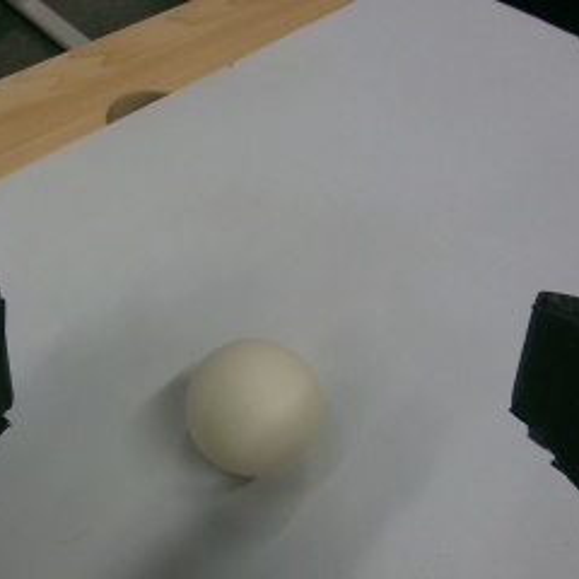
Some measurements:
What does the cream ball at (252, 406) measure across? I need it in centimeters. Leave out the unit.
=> 4.0
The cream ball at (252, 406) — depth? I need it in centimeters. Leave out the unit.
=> 14.1
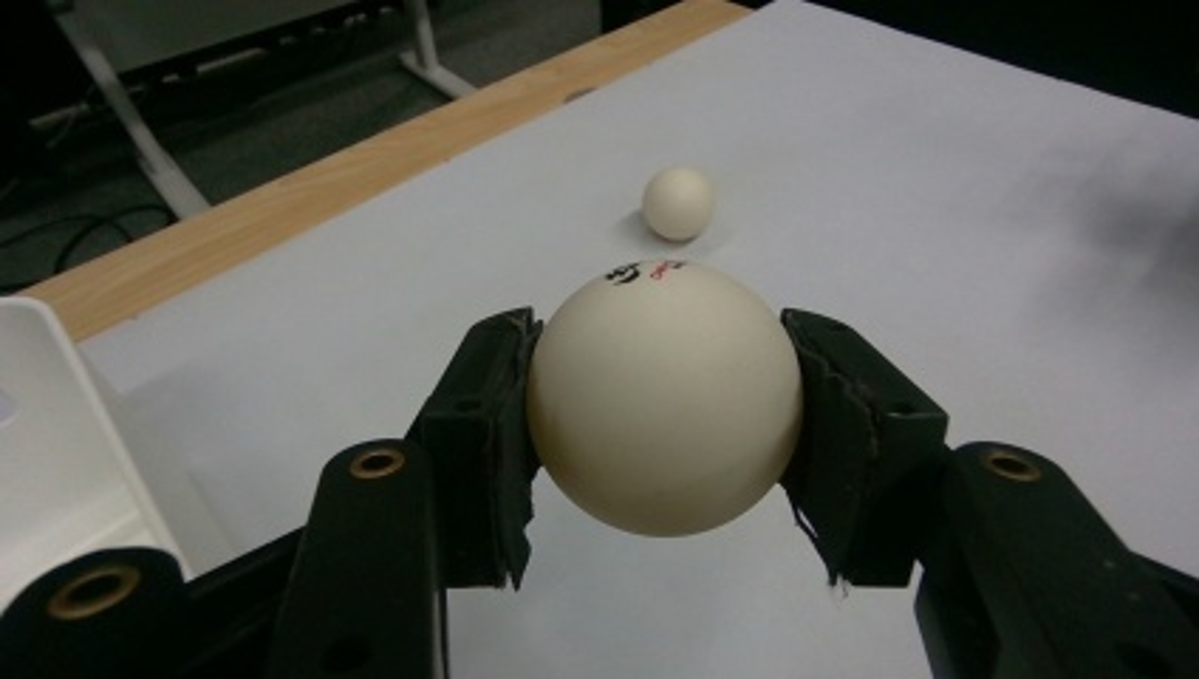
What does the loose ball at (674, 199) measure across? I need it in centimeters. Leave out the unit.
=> 3.8
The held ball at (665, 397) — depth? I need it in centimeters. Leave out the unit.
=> 6.9
